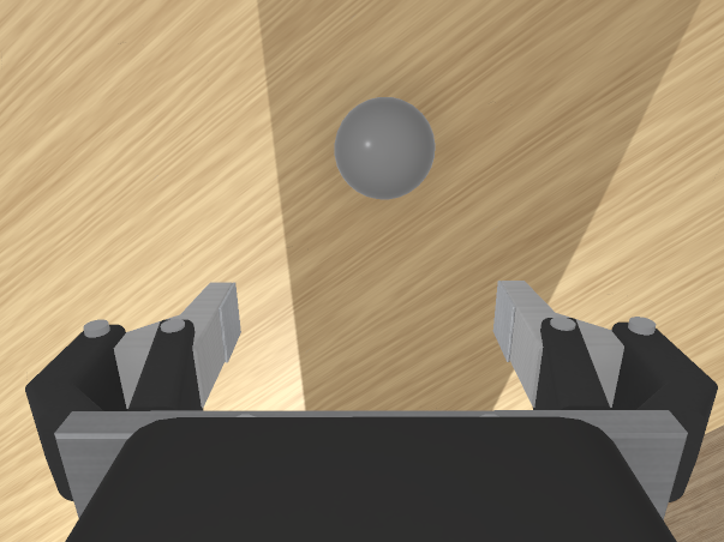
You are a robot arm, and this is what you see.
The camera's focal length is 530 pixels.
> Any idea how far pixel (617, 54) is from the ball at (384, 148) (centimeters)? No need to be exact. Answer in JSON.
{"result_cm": 18}
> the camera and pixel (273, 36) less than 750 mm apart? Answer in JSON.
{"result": true}
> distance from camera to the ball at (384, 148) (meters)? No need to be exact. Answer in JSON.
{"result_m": 0.32}
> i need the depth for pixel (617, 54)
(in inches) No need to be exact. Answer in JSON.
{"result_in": 14}
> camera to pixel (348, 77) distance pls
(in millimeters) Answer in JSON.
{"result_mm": 367}
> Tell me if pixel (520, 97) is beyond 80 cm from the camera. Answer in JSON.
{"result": false}
